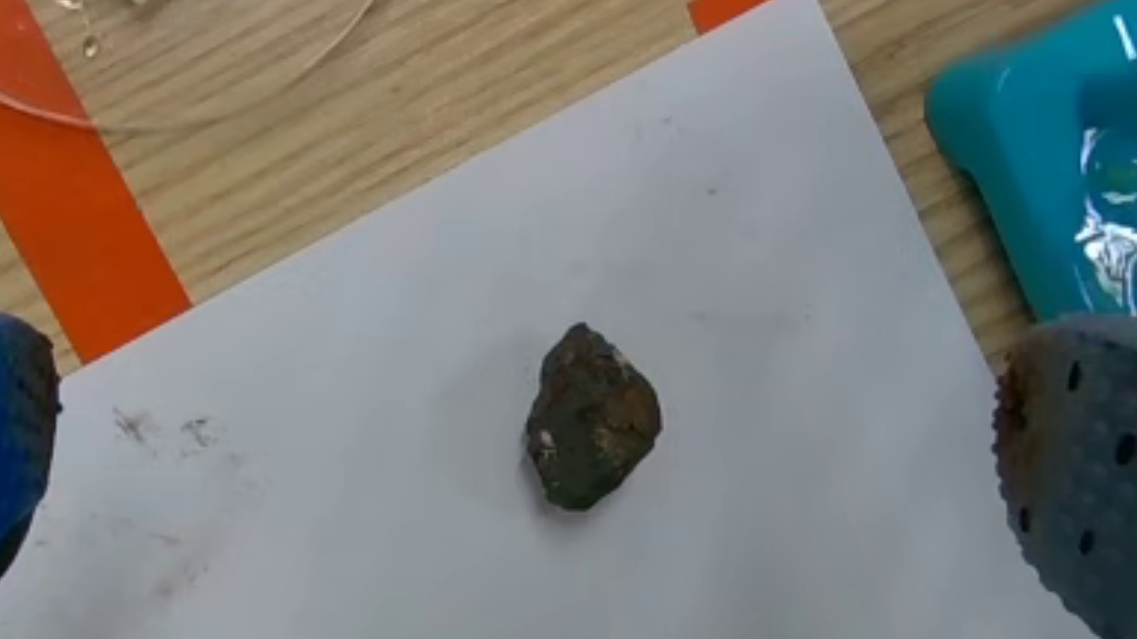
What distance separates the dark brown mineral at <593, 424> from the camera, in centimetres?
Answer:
17.9cm
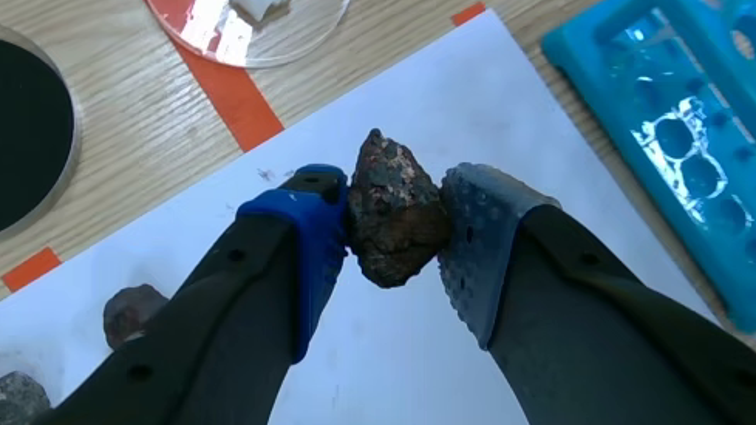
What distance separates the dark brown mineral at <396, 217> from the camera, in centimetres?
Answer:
13.3cm
